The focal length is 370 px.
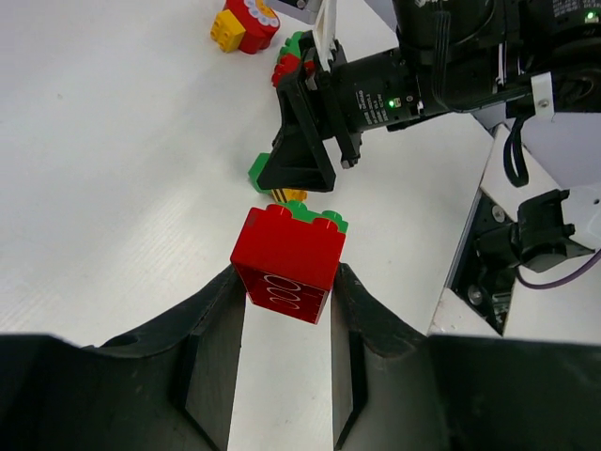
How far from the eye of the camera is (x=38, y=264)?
0.29 m

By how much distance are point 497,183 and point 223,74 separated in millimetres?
489

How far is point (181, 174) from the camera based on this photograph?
1.223 feet

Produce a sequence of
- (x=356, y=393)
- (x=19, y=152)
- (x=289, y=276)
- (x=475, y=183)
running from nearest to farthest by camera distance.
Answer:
(x=356, y=393), (x=289, y=276), (x=19, y=152), (x=475, y=183)

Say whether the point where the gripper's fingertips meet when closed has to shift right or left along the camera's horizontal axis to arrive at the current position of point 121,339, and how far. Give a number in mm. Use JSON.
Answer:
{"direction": "left", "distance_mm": 31}

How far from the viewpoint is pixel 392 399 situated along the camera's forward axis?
5.3cm

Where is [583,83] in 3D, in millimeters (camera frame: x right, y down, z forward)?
(171, -88, 216)

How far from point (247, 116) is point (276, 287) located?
0.35 m

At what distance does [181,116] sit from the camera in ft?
1.28

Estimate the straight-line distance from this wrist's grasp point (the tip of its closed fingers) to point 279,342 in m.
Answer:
0.24

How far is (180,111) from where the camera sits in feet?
1.29

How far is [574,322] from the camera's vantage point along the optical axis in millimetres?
629

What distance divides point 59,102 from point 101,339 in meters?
0.22

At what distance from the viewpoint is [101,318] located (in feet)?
1.00

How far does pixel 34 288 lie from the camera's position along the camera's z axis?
0.29m

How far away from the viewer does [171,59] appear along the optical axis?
0.41 metres

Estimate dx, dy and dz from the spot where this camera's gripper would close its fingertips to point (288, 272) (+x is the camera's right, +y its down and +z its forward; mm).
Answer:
(3, -5, -43)

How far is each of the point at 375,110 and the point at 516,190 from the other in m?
0.50

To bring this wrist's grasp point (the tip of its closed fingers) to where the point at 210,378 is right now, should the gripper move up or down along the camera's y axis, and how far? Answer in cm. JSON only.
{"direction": "down", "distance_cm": 2.1}

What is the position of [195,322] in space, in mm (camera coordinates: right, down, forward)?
(-24, 22, 88)

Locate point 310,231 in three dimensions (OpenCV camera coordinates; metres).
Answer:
(0.004, 0.000, 0.111)

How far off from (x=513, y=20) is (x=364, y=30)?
1.383ft

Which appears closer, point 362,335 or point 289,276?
point 362,335

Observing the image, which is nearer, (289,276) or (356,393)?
(356,393)

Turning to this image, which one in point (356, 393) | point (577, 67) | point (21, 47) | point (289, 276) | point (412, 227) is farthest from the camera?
point (412, 227)

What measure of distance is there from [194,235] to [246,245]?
0.27 m

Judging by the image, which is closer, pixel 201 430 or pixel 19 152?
pixel 201 430
